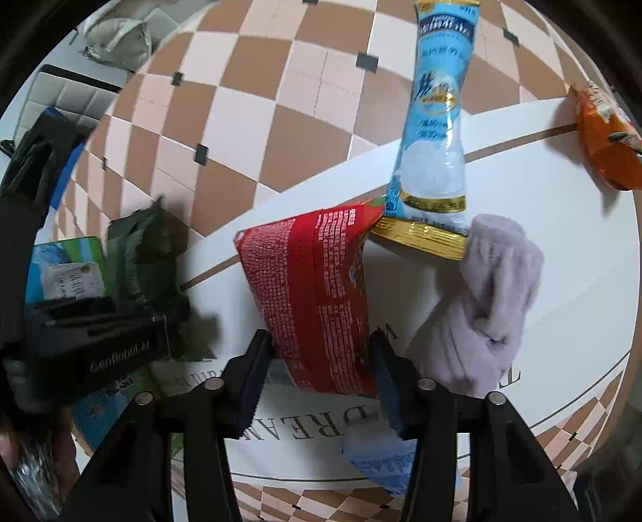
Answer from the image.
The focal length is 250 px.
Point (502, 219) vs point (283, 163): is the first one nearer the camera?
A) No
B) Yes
B)
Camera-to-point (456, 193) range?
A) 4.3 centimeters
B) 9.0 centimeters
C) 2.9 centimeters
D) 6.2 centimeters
B)
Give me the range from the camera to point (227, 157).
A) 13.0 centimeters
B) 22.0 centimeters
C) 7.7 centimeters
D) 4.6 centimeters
A)
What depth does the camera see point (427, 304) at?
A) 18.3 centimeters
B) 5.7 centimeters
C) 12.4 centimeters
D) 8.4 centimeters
C)
